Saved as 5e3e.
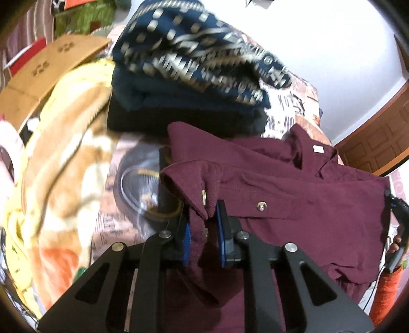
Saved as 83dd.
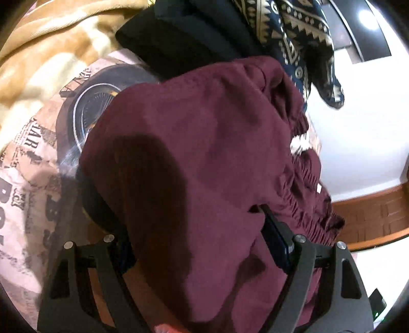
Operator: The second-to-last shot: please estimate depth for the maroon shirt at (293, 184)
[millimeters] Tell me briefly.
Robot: Depth: 200 millimeters.
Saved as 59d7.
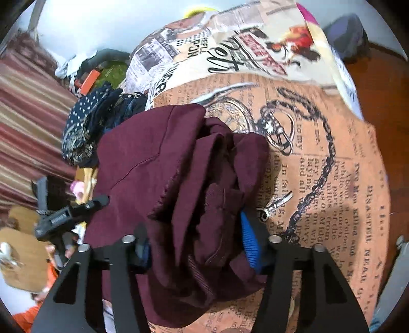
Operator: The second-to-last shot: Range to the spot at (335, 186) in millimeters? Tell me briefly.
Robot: About 1570 millimeters from the camera.
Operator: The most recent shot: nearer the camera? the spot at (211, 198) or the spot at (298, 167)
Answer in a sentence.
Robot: The spot at (211, 198) is in front.
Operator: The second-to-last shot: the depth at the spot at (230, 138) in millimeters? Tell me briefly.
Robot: Maybe 83 millimeters.
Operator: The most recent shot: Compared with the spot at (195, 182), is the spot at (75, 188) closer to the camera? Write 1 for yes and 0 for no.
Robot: 0
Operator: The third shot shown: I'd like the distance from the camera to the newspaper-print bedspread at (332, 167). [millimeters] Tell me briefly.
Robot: About 120 millimeters.
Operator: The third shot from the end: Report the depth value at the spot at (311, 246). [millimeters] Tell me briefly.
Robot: Looks like 153 millimeters.
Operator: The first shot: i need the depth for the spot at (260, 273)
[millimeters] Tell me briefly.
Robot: Estimated at 48 millimeters.
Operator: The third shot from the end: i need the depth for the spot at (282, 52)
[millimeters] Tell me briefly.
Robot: Close to 1004 millimeters.
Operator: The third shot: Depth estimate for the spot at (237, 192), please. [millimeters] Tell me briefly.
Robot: Roughly 109 millimeters from the viewpoint.
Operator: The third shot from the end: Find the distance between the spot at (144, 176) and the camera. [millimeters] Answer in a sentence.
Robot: I'd say 211 millimeters.
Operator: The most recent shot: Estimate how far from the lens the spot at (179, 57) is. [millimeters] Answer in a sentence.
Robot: Its depth is about 424 millimeters.
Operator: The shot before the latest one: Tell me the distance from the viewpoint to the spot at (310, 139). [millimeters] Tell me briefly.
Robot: 615 millimeters, roughly.
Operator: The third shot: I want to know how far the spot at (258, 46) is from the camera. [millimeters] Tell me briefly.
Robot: About 296 millimeters from the camera.
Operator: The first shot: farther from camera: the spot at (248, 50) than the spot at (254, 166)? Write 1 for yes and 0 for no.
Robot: 0
